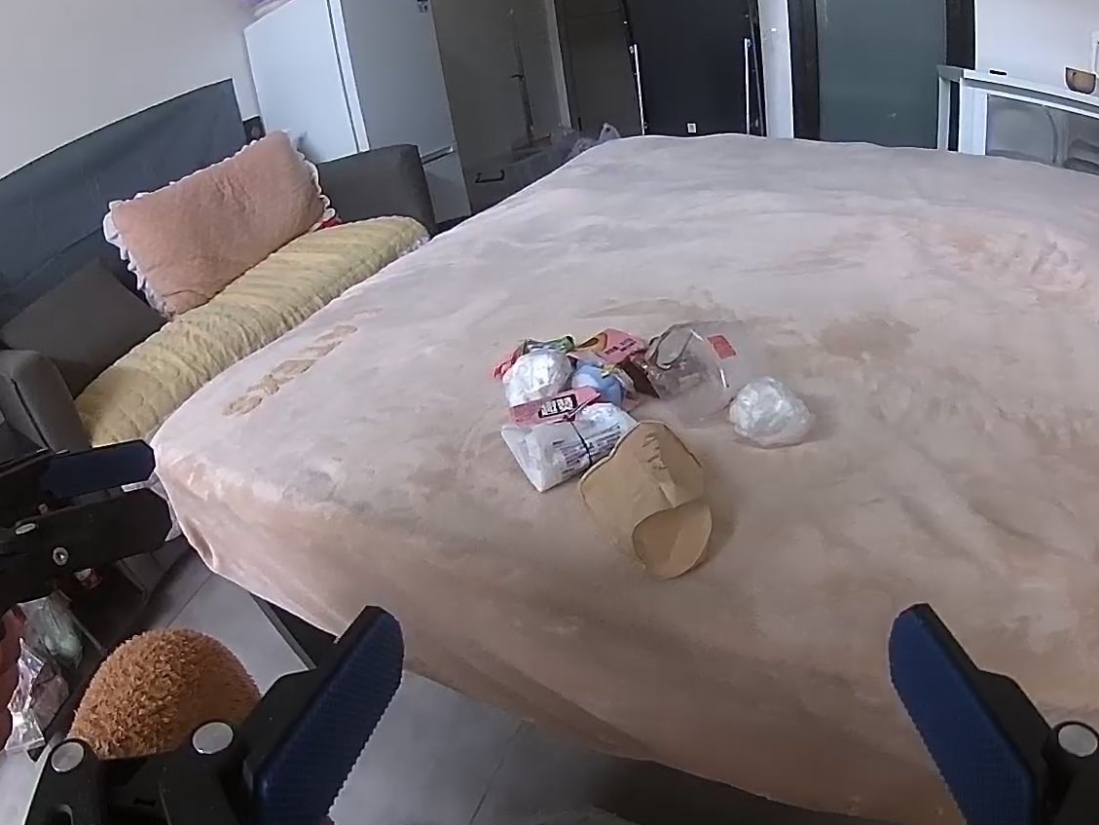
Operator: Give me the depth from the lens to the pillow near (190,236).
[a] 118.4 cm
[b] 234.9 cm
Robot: [a]
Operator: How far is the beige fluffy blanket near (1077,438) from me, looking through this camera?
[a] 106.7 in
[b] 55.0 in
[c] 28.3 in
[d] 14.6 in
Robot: [d]
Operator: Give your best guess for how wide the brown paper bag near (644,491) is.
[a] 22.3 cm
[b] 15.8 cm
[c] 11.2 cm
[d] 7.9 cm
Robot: [d]
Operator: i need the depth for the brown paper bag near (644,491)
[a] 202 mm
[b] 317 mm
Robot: [b]
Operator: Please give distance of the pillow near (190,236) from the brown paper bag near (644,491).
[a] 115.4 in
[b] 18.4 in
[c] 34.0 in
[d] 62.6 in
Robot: [d]
